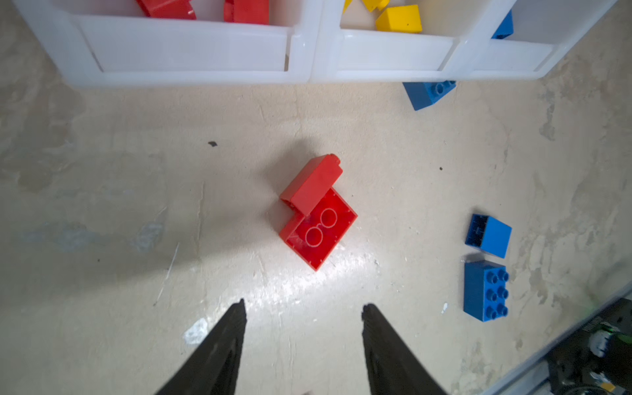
[request] Measuring horizontal pixel position from the image's left edge, is the red lego at (323, 218) farther from that edge than the small blue lego at (486, 294)?
[reply] No
[request] If the arm is centered on the red lego at (323, 218) and needs to be centered on the small blue lego at (486, 294), does it move right or left in the camera view?
[reply] Right
